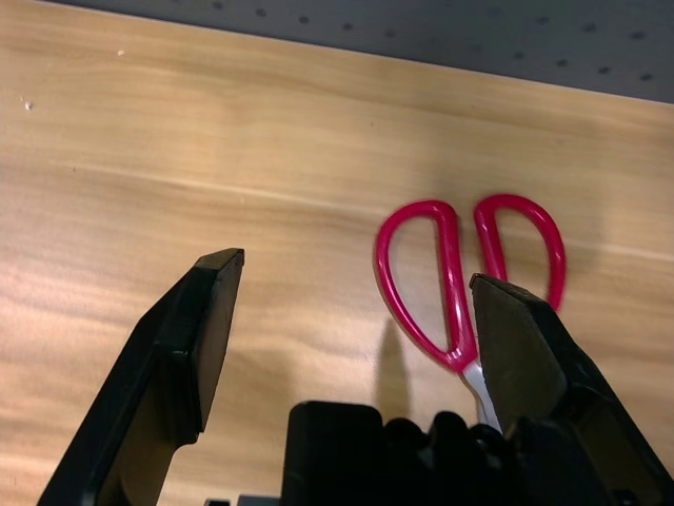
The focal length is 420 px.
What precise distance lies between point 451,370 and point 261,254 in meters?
0.108

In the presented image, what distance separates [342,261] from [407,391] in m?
0.069

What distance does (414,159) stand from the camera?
0.734 ft

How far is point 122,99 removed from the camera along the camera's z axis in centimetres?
24.3

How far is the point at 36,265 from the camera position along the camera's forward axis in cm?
21.6

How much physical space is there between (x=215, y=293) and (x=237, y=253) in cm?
2.4

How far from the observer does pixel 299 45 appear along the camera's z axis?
0.806 ft

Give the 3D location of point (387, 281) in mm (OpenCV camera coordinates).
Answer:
(26, 13, 200)

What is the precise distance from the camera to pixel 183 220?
0.720ft

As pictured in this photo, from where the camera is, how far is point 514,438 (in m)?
0.066

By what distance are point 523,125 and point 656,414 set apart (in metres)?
0.154

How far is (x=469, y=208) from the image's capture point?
21.5 cm

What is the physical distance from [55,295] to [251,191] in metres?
0.113

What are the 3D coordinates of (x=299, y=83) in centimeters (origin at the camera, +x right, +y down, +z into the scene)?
(-2.0, -10.0, 24.0)

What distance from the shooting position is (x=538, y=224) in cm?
20.7

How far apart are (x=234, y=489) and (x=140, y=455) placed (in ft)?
0.439

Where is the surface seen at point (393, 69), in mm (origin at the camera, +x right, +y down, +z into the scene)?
(35, -109, 240)

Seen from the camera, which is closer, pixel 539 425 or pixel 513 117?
pixel 539 425

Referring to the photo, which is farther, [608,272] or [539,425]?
[608,272]

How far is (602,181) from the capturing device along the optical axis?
21.5 cm
